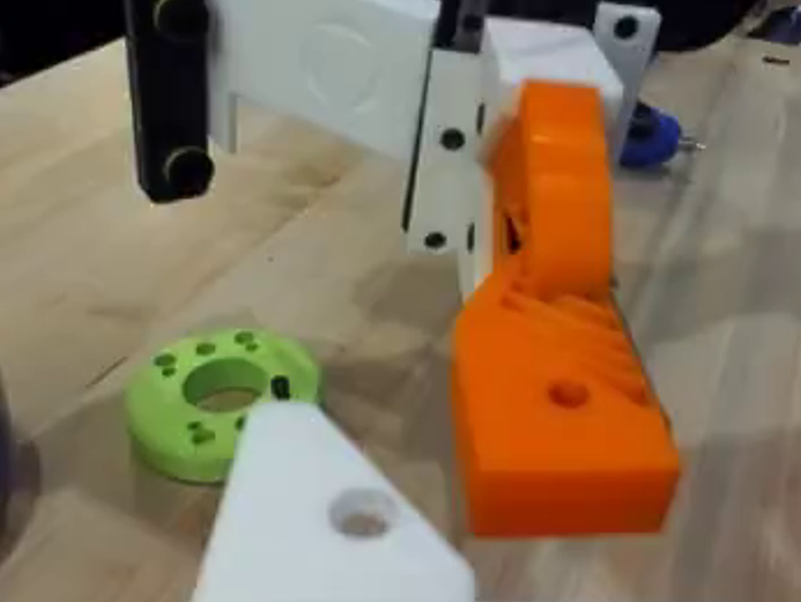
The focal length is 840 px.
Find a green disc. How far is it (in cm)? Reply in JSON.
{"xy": [230, 369], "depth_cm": 40.3}
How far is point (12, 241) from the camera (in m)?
0.508
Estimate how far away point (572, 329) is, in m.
0.181
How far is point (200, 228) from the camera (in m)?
0.532
